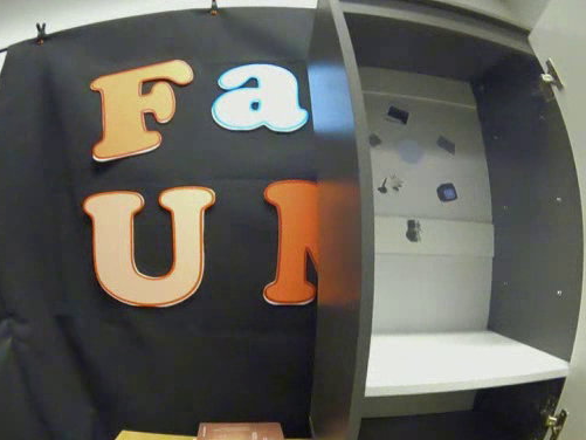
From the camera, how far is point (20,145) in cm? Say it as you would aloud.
Seventy-nine centimetres

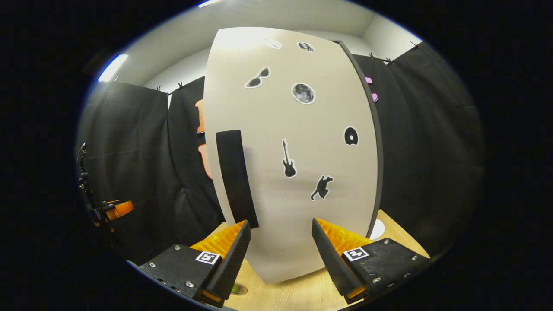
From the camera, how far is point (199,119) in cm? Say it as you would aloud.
Eighty-four centimetres

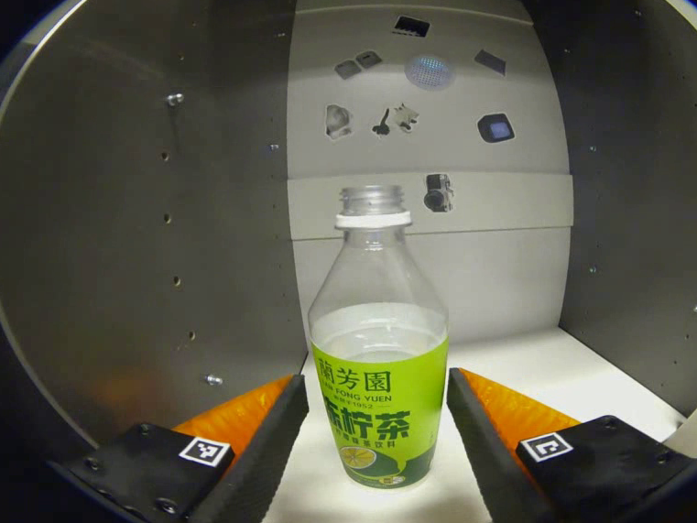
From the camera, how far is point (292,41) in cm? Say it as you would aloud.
Twenty-eight centimetres

